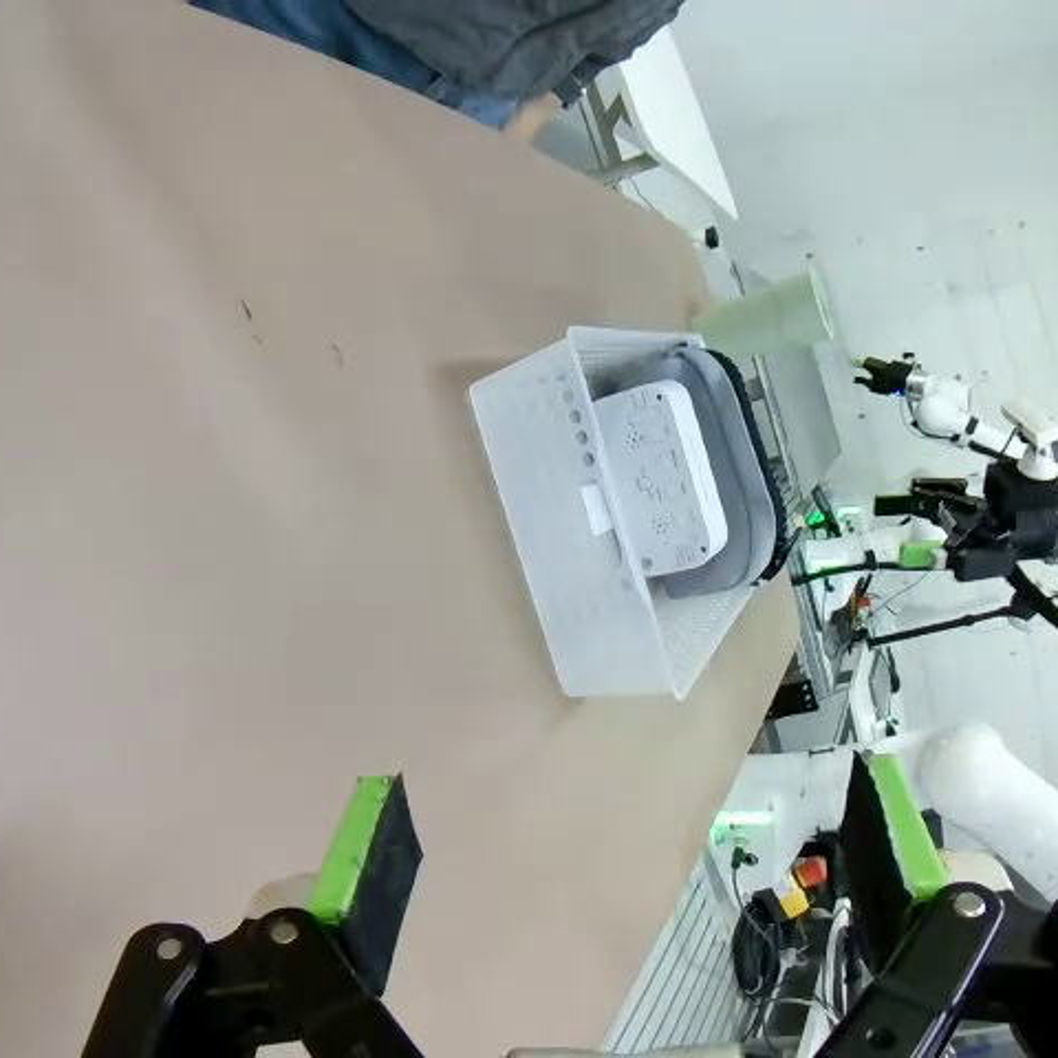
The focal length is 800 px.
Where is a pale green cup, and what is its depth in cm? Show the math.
Location: (768, 320)
Edge pixels: (752, 293), (773, 351)
Size in the image = sqrt((773 - 752)**2 + (351 - 293)**2) = 62 px
Physical size ~ 7.2 cm
Distance = focal length * physical size / size in the image = 800 * 7.2 / 62 = 92.9 cm
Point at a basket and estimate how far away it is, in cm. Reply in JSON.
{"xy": [549, 472], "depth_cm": 43.7}
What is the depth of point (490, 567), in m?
0.433
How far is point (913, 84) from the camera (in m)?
2.627
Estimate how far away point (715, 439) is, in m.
0.599
